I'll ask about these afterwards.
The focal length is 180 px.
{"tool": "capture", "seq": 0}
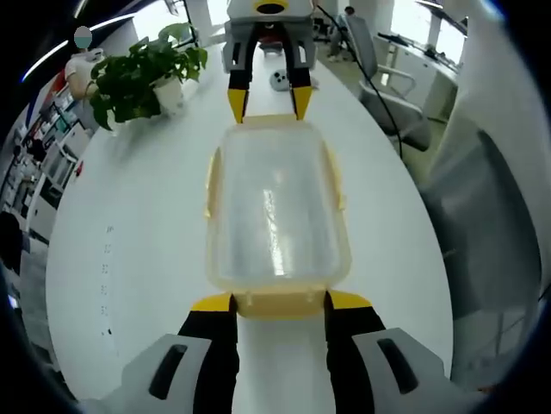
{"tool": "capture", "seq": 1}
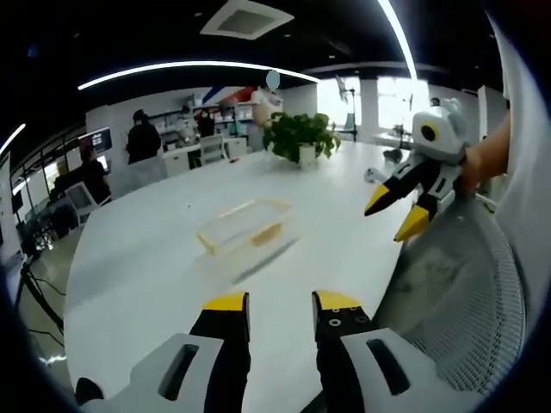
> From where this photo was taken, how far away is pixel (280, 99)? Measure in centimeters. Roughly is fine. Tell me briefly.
The range from the camera to pixel (280, 99) is 159 centimetres.
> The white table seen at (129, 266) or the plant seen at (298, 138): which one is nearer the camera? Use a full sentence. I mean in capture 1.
Weighing the white table seen at (129, 266) against the plant seen at (298, 138) for camera distance, the nearer is the white table.
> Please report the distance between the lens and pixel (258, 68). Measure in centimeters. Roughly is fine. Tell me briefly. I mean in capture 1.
Pixel (258, 68) sits 374 centimetres from the camera.
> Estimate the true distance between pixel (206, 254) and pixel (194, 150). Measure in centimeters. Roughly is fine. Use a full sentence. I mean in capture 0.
A string stretched from pixel (206, 254) to pixel (194, 150) would measure 22 centimetres.
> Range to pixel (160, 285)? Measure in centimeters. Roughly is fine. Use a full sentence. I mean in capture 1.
From where the picture was taken, pixel (160, 285) is about 27 centimetres away.
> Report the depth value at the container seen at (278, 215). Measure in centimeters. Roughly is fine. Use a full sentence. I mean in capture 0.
From the lens, the container seen at (278, 215) is about 21 centimetres away.
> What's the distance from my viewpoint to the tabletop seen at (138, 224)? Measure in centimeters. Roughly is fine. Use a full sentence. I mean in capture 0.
The tabletop seen at (138, 224) appears at a camera distance of 25 centimetres.
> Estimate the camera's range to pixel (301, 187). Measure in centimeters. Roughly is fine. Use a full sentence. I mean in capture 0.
Relative to the camera, pixel (301, 187) sits at a depth of 22 centimetres.
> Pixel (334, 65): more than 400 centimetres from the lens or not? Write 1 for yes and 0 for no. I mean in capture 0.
0
